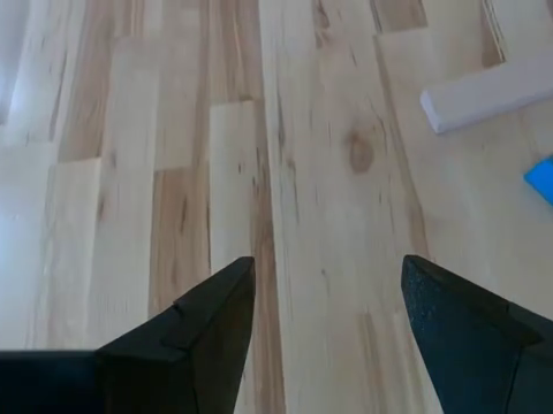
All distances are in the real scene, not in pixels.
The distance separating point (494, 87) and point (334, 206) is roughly 5.4 in.
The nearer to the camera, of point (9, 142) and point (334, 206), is point (334, 206).
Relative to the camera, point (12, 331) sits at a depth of 10.5 in.
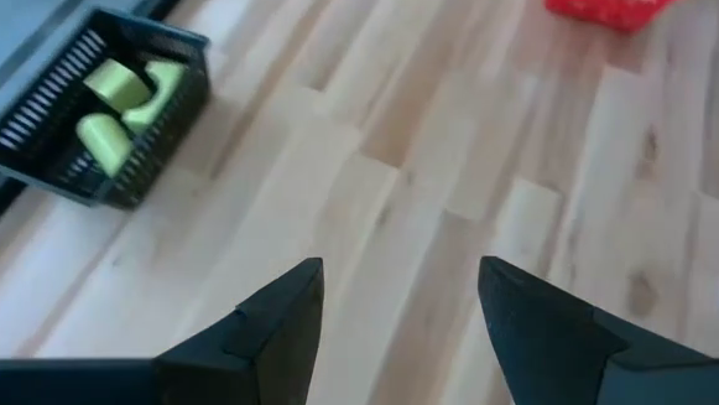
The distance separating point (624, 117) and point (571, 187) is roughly 3.5 in.
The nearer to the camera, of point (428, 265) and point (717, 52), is point (428, 265).
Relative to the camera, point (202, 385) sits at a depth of 1.7 in.
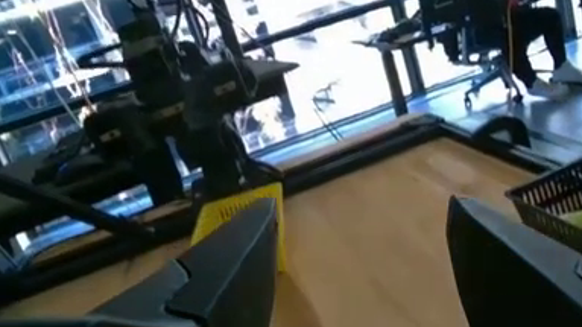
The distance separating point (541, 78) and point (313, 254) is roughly 138.2 in.
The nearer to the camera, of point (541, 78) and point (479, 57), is point (479, 57).
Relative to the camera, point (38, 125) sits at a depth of 139.7 in.
